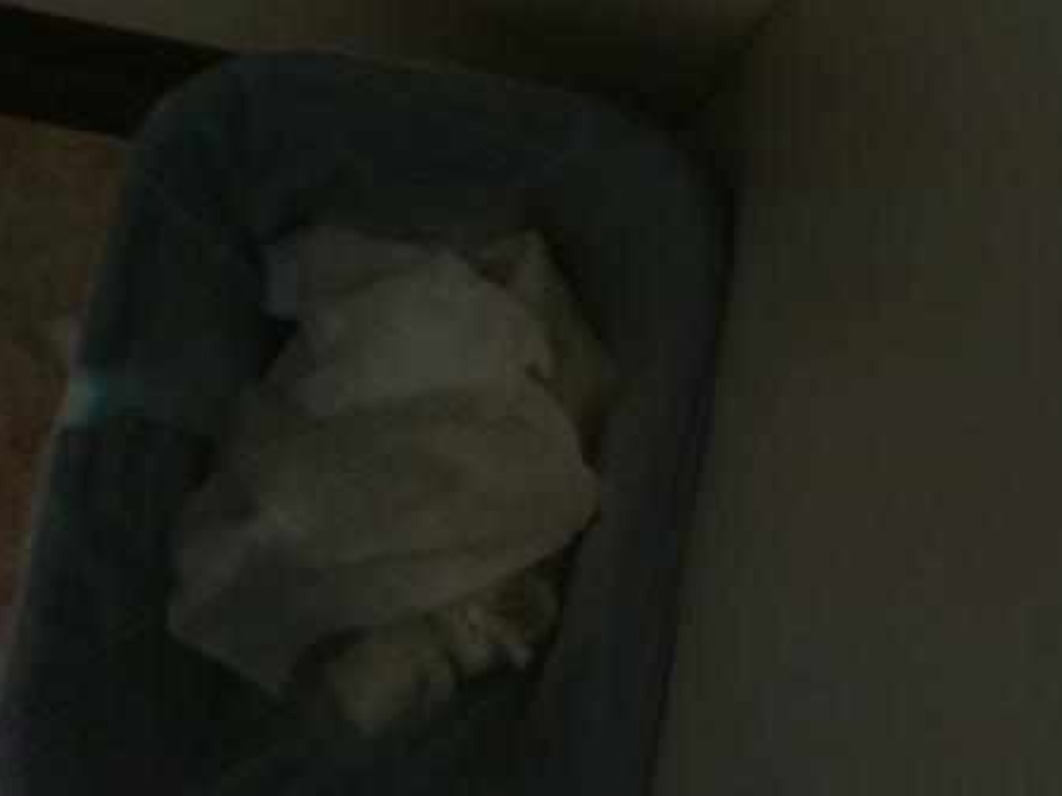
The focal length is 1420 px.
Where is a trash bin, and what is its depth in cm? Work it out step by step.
Location: (129, 737)
Endpoints: (58, 424), (685, 517)
Span in the image = √((685 - 58)² + (517 - 424)²) = 634 px
Real span ≈ 26.9 cm
Depth = focal length · real span / span in the image = 1420 · 26.9 / 634 = 60.2 cm
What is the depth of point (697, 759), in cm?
52.9
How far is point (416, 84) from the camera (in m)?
0.633
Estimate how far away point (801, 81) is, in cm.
57.5
